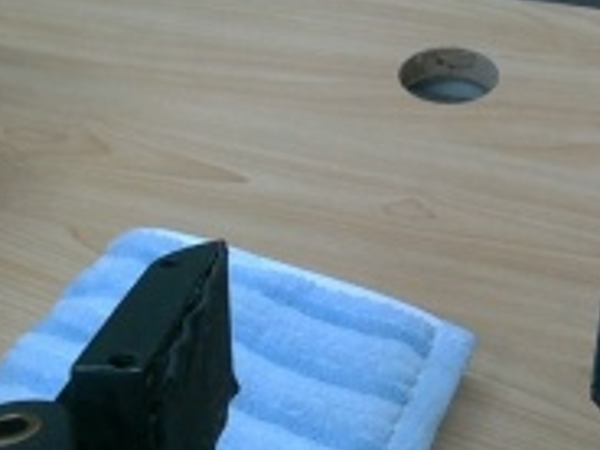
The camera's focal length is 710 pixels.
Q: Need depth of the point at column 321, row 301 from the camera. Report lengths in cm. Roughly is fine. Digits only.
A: 23
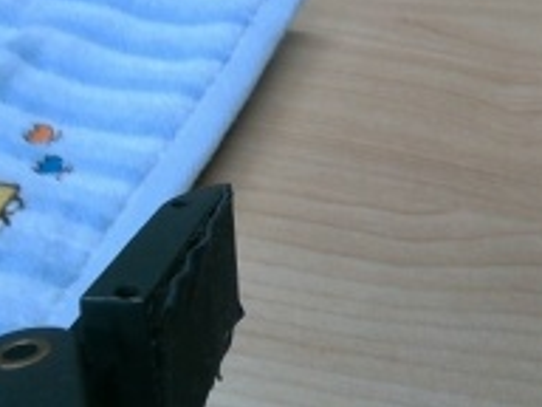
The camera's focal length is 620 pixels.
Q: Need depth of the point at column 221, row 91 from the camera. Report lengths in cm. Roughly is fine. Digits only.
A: 20
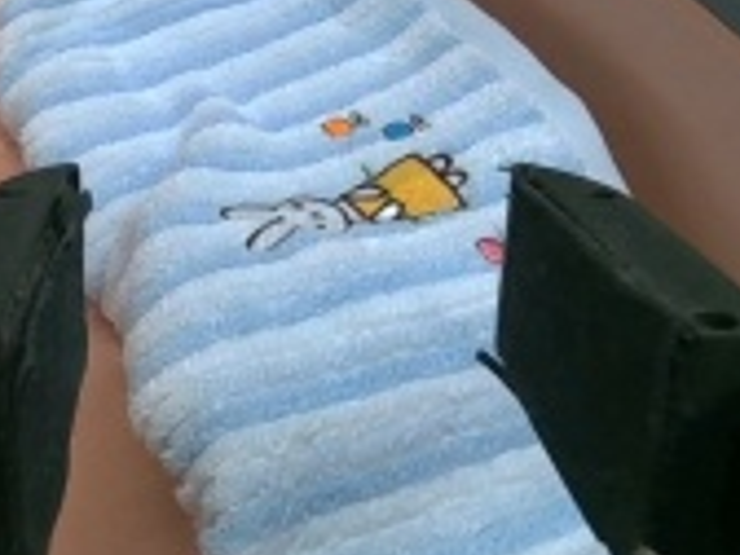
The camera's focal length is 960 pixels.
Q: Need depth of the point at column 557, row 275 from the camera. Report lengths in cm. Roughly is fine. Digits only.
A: 9
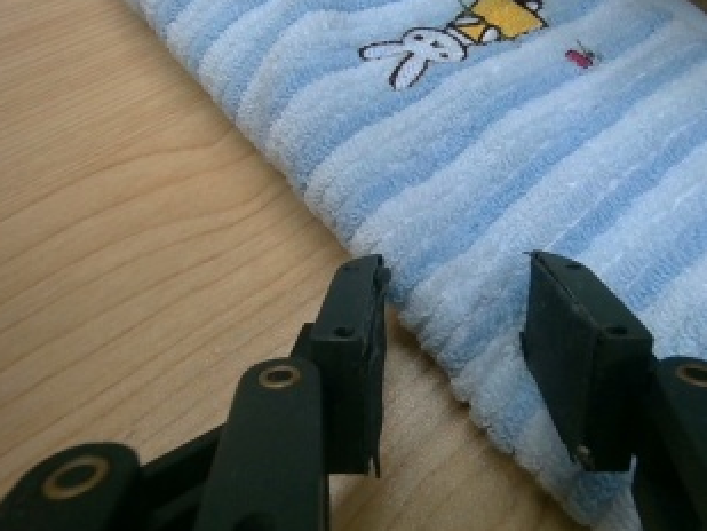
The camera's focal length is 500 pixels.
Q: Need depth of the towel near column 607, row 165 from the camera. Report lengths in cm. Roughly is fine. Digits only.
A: 11
